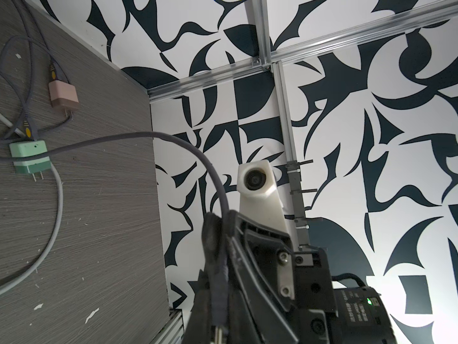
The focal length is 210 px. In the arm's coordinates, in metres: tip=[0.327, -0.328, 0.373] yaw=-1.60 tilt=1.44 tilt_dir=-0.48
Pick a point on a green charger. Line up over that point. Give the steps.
Green charger: at (35, 168)
Going straight down, the gripper lands: left of the image
Gap right in the image ≈ 0.059 m
Gap up in the image ≈ 0.202 m
Image right, in the arm's axes = (cos(yaw), sin(yaw)) = (cos(-1.60), sin(-1.60)) = (-0.029, -1.000)
Image up, in the arm's axes = (-sin(yaw), cos(yaw)) = (1.000, -0.029)
Move = gap right × image right + gap up × image up = 0.059 × (-0.029, -1.000) + 0.202 × (1.000, -0.029) = (0.200, -0.065) m
Target = tip + move = (0.327, -0.328) + (0.200, -0.065) = (0.527, -0.393) m
Length of the move = √(0.200² + (-0.065)²) = 0.210 m
Lined up before the move (within 0.02 m)? 0.210 ≥ 0.02, so no
